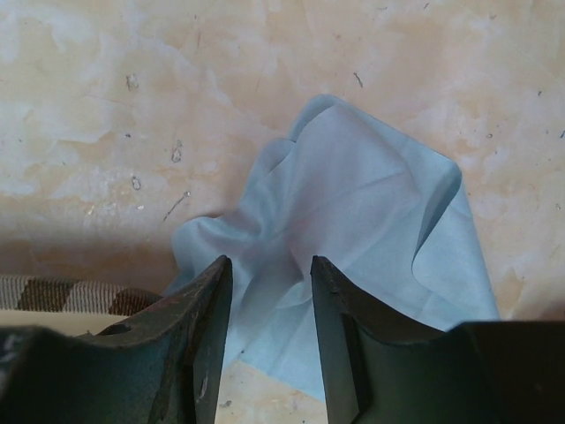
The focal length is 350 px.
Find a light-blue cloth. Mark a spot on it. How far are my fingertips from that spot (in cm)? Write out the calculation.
Where the fingertips would meet: at (273, 261), depth ~ 14.9 cm
Light-blue cloth: at (350, 192), depth ~ 16.4 cm
Ahead = object depth - fingertip depth = 16.4 - 14.9 = 1.5 cm
Right of the fingertips ~ 3.6 cm
Down from the fingertips ~ -3.1 cm
Straight-line distance = sqrt(ahead**2 + right**2 + down**2) = sqrt(1.5**2 + 3.6**2 + (-3.1)**2) = 5.0 cm
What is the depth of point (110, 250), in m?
0.17
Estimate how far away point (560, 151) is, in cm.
16.1
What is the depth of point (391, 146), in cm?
16.1
